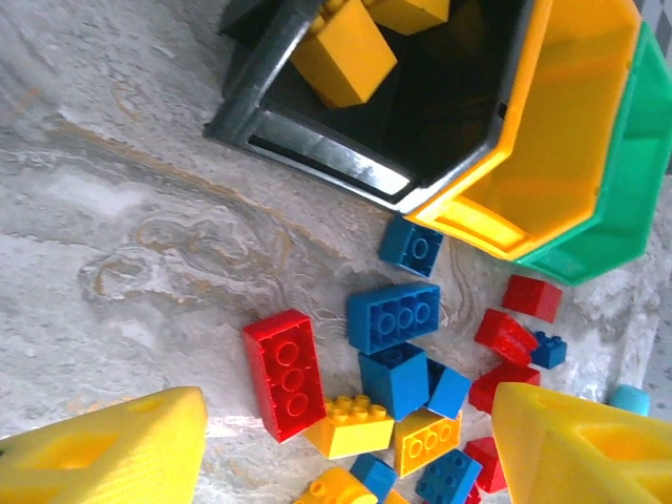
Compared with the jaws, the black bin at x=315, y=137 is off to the left.
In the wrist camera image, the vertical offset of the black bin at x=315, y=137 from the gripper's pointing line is 39 millimetres up.
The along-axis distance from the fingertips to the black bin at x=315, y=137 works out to 117 millimetres.
